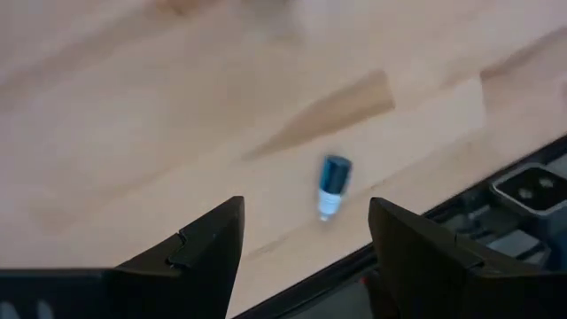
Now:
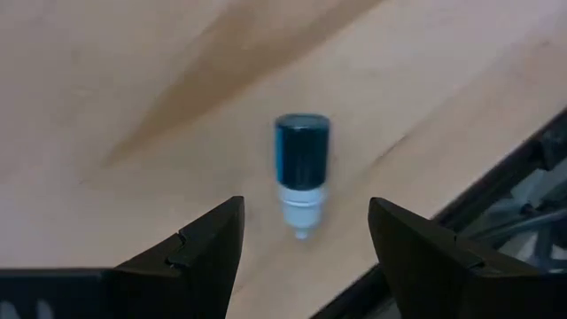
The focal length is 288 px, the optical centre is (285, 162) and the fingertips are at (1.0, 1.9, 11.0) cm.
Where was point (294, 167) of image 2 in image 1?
[330, 183]
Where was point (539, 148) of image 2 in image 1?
[460, 200]
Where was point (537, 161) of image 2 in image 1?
[459, 208]
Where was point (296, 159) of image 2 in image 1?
[332, 180]
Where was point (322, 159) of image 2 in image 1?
[343, 180]
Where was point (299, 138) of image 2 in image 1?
[336, 170]
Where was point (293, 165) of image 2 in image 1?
[330, 182]
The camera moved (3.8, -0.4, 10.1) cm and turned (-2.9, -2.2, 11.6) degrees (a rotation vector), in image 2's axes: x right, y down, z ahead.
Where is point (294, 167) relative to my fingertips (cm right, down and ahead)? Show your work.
Same point in image 1: (330, 183)
Lens distortion: small
With the camera's turn undone = (330, 183) rotated by (2.9, 2.2, -11.6) degrees = (343, 158)
Disparity in x = 343 - 294 = 49 px
Pixels from centre = 343 - 285 = 58 px
Depth = (focal length * move right - pixels from centre * move ahead) / disparity = (288 * 3.8 - 58 * 10.1) / 49 = (1094.4 - 585.8) / 49 = 508.6 / 49 = 10.4 cm
Right of the camera = (x - centre x) * depth / focal length = (294 - 285) * 10.4 / 288 = 0.3 cm
Down from the camera = (y - centre y) * depth / focal length = (167 - 162) * 10.4 / 288 = 0.2 cm
From the fingertips = (right, down, depth) - fingertips = (0.3, 0.2, 10.4) - (1.0, 1.9, 11.0) = (-0.7, -1.7, -0.6) cm
Between the fingers? no
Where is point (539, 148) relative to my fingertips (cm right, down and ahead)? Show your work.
Same point in image 1: (460, 200)
Lens distortion: small
With the camera's turn undone = (460, 200) rotated by (2.9, 2.2, -11.6) degrees = (478, 148)
Disparity in x = 478 - 539 = -61 px
Pixels from centre = 478 - 285 = 193 px
Depth = (focal length * move right - pixels from centre * move ahead) / disparity = (288 * 3.8 - 193 * 10.1) / (-61) = (1094.4 - 1949.3) / (-61) = -854.9 / (-61) = 14.0 cm
Right of the camera: about 12.5 cm
Down from the camera: about -0.7 cm
From the fingertips = (right, down, depth) - fingertips = (12.5, -0.7, 14.0) - (1.0, 1.9, 11.0) = (11.5, -2.6, 3.0) cm
Between the fingers? no
